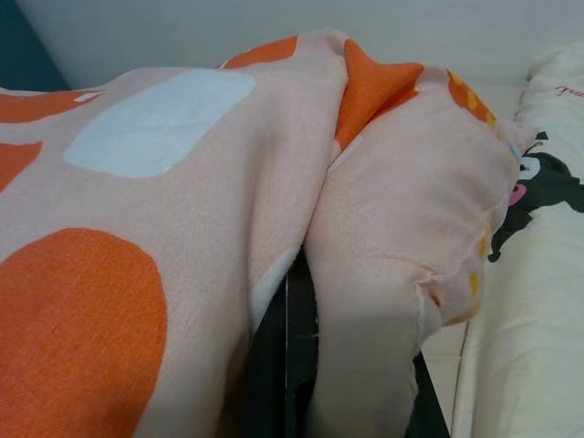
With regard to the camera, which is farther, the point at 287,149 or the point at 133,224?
the point at 287,149

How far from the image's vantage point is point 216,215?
0.073 m

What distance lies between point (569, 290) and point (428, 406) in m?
0.419

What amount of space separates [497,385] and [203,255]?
0.383 metres

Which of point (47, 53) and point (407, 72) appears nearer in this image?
point (407, 72)

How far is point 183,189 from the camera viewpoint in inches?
2.94

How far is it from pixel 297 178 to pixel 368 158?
0.073ft

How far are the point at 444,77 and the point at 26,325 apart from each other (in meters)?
0.141

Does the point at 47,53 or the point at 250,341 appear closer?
the point at 250,341

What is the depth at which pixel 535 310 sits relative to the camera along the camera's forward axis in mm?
377

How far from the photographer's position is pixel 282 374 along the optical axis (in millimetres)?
64

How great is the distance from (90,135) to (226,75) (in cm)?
4.5

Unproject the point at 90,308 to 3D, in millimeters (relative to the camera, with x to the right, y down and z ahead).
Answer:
(-34, 15, 62)

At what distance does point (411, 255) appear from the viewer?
7.1 cm

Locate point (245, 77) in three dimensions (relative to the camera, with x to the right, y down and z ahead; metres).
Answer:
(-0.015, -0.043, 0.115)

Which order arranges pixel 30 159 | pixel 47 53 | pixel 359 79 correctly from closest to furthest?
1. pixel 30 159
2. pixel 359 79
3. pixel 47 53

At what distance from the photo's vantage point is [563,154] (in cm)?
52.6

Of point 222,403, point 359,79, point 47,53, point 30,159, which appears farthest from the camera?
point 47,53

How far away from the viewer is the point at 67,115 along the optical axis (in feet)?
0.364

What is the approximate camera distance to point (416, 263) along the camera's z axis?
2.74 inches

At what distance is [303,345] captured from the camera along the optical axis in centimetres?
6.6

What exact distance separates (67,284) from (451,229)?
77 mm

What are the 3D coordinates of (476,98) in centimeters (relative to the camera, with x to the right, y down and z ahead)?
(6.7, -4.3, 13.6)
